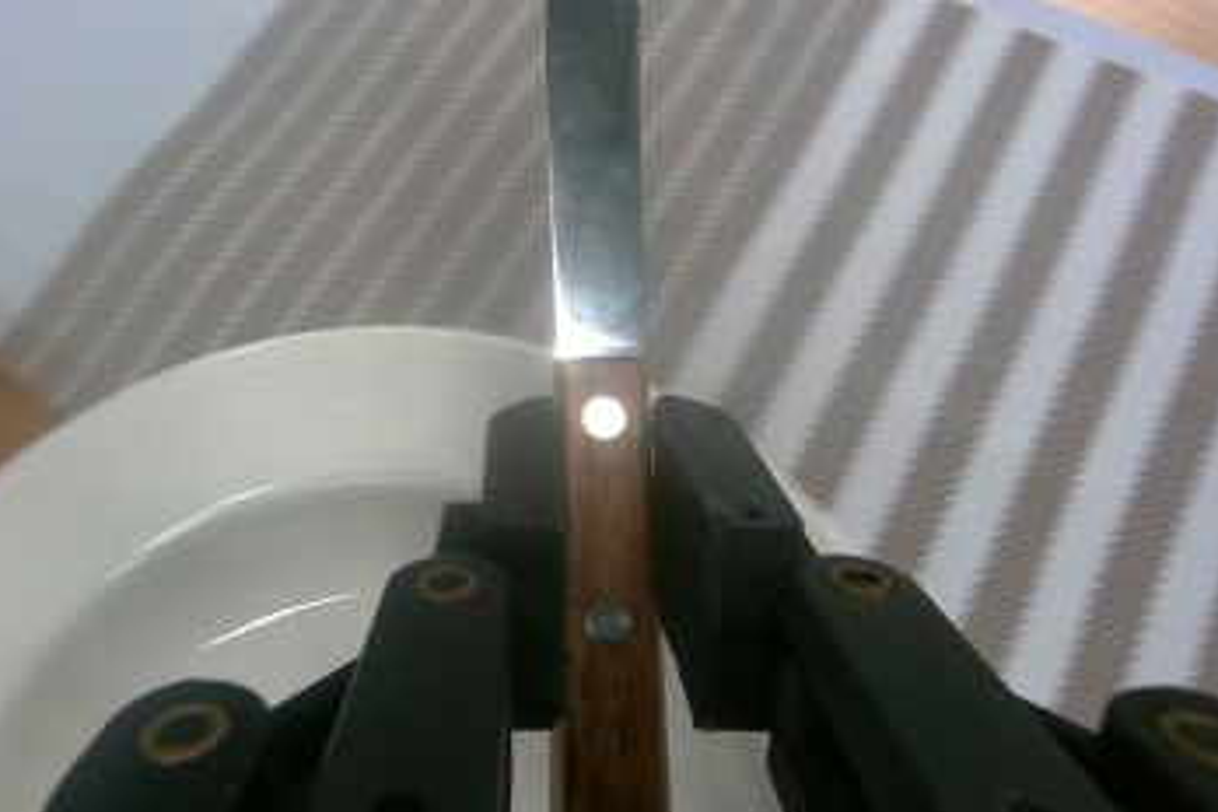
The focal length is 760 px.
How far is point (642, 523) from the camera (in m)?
0.090
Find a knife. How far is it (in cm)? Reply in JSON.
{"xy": [607, 754], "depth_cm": 8.4}
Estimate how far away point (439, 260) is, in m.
0.192
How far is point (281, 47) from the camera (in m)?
0.214
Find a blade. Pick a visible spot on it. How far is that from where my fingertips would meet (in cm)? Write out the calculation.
Where the fingertips would meet: pixel (597, 463), depth ≈ 11.2 cm
Blade: pixel (579, 229), depth ≈ 9.5 cm
Forward = object depth - fingertip depth = 9.5 - 11.2 = -1.7 cm
Right of the fingertips ≈ -0.4 cm
Down from the fingertips ≈ -3.0 cm
Total distance = √(forward² + right² + down²) = √((-1.7)² + (-0.4)² + (-3.0)²) = 3.5 cm
